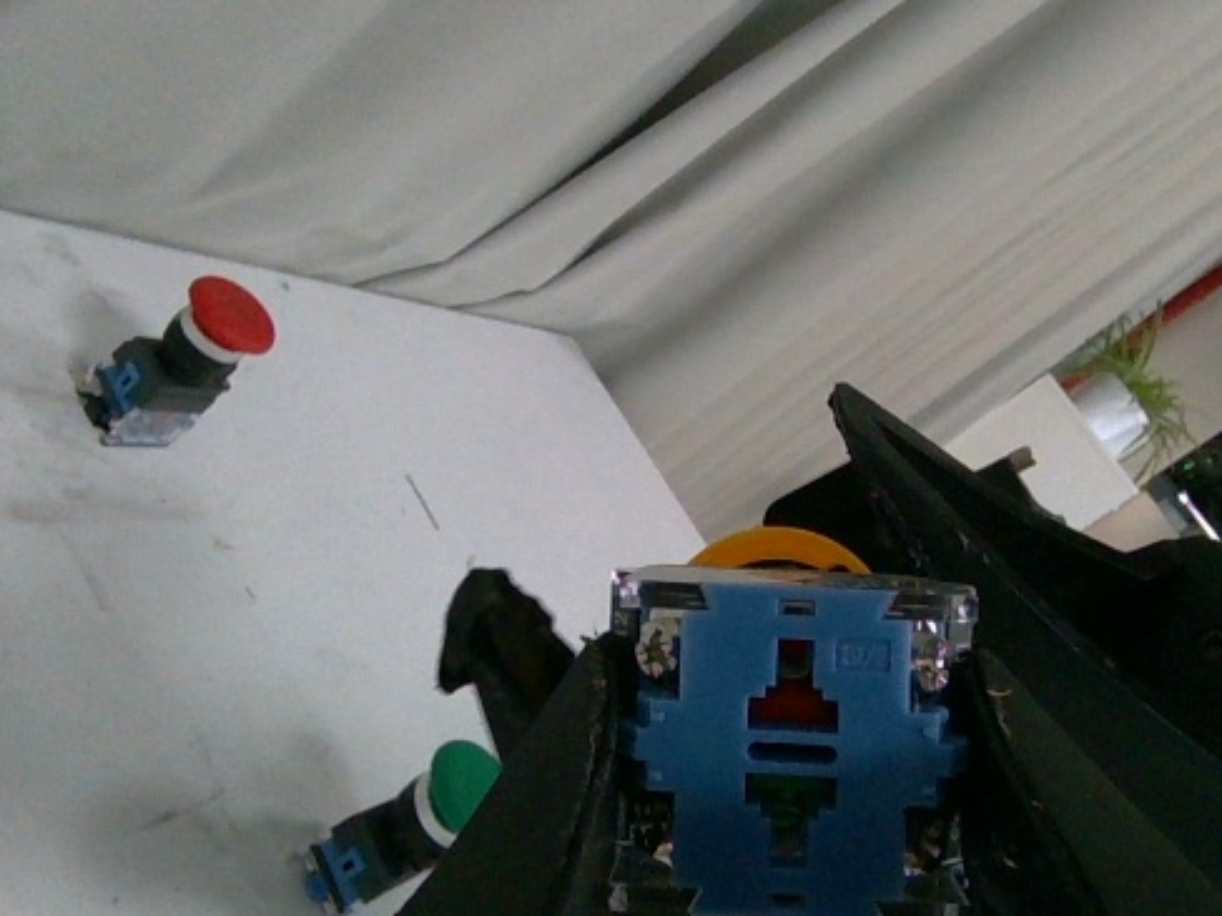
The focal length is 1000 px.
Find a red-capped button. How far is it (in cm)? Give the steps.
Pixel: (224, 307)
Endpoints: (192, 288), (270, 346)
Size in pixels = sqrt((270 - 192)^2 + (346 - 288)^2) = 97 px
Physical size: about 3.6 cm
Distance from the camera = focal length * physical size / size in pixels = 1000 * 3.6 / 97 = 37.1 cm
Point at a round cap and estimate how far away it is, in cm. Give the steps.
Pixel: (465, 769)
Endpoints: (435, 811), (479, 746)
Size in pixels = sqrt((479 - 435)^2 + (811 - 746)^2) = 78 px
Physical size: about 2.6 cm
Distance from the camera = focal length * physical size / size in pixels = 1000 * 2.6 / 78 = 33.3 cm
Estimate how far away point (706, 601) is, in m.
0.088
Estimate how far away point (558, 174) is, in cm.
62.9
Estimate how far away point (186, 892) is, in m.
0.316
